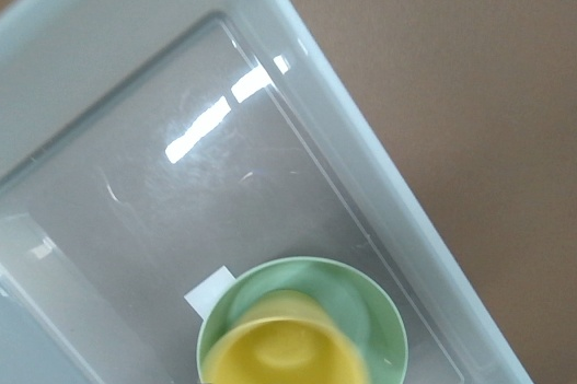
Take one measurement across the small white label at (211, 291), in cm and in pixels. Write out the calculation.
Physical size ≈ 3.5 cm
Opposite edges: (193, 309), (231, 274)
Size in pixels = √((231 − 193)² + (309 − 274)²) = 52 px
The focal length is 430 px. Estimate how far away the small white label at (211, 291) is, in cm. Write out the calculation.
Depth = focal length × physical size ÷ size in pixels = 430 × 3.5 ÷ 52 = 28.9 cm
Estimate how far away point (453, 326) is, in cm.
25.9
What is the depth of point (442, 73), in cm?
24.4
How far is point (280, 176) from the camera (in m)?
0.261
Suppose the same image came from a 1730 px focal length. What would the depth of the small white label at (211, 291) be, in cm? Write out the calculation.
Depth = focal length × physical size ÷ size in pixels = 1730 × 3.5 ÷ 52 = 116.4 cm
